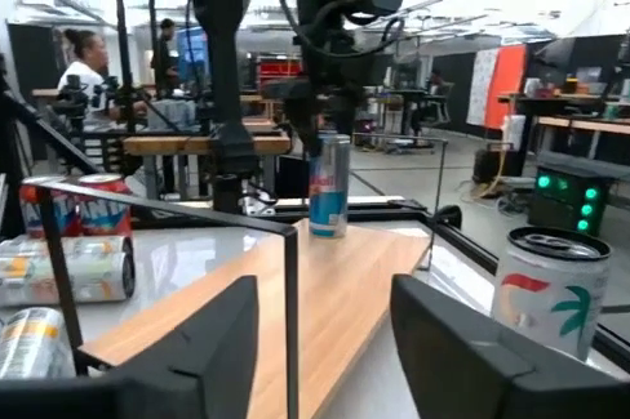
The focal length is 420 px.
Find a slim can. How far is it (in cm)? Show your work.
Pixel: (329, 165)
Edge pixels: (310, 184), (348, 186)
Apparent size = √((348 − 310)² + (186 − 184)²) = 38 px
True size ≈ 5.0 cm
Distance = focal length × true size / apparent size = 420 × 5.0 / 38 = 55.3 cm
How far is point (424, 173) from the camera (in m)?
3.880
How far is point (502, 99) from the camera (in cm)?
382.7
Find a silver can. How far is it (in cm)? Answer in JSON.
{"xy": [17, 281], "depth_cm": 46.8}
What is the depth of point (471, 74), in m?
4.335
